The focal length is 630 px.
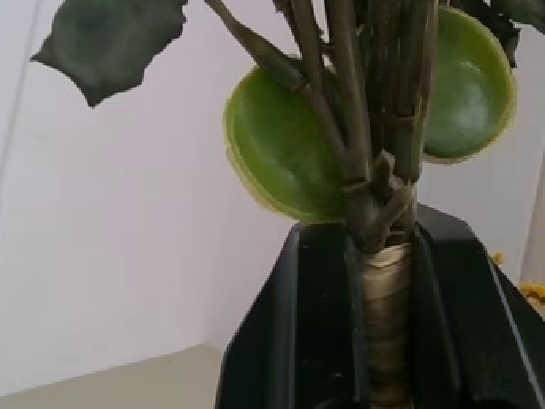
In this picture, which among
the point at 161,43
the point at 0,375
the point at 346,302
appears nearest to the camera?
the point at 346,302

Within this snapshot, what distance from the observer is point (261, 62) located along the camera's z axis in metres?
0.090

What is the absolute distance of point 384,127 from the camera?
0.280 ft

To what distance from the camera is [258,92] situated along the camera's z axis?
92 mm

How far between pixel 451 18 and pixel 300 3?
24 millimetres

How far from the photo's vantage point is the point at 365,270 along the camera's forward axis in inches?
3.38

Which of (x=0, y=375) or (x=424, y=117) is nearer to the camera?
(x=424, y=117)

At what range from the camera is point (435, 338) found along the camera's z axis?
7.0 cm

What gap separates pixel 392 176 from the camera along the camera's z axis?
0.085 metres

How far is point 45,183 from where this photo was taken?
663 millimetres

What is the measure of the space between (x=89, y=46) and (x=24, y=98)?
57.3 centimetres

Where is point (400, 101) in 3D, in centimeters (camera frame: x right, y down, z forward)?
(1.7, -1.4, 8.4)

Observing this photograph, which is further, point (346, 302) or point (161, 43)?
point (161, 43)

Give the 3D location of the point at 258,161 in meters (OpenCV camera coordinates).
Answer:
(-0.002, -0.006, 0.092)

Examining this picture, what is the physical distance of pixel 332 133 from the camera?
0.279 ft

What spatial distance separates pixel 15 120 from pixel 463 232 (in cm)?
60.6

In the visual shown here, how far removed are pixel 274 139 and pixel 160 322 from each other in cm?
82.0

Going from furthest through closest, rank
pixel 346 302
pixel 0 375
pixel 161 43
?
1. pixel 0 375
2. pixel 161 43
3. pixel 346 302

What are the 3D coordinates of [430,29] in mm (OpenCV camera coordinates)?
(21, -24, 82)

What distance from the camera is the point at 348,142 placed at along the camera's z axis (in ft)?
0.277

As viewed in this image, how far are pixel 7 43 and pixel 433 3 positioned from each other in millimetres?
587
